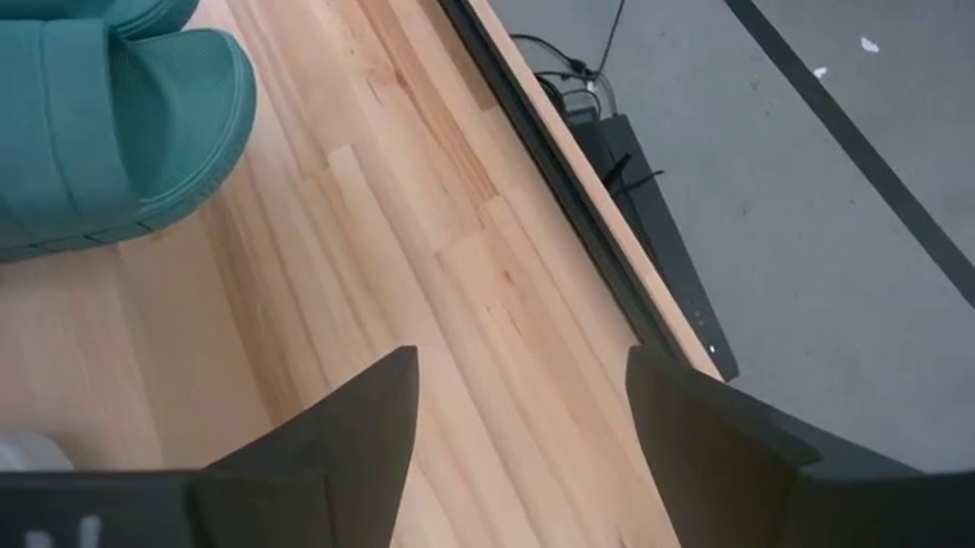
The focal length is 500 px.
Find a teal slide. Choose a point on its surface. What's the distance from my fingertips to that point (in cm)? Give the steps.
Where the fingertips would meet: at (530, 363), depth: about 10.9 cm
Teal slide: at (127, 113), depth: about 23.3 cm
Forward = object depth - fingertip depth = 23.3 - 10.9 = 12.4 cm
Right of the fingertips: about -17.8 cm
Down from the fingertips: about -9.7 cm
Straight-line distance = sqrt(forward^2 + right^2 + down^2) = sqrt(12.4^2 + (-17.8)^2 + (-9.7)^2) = 23.8 cm
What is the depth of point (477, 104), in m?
0.438
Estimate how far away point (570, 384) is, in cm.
36.9
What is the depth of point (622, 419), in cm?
36.2
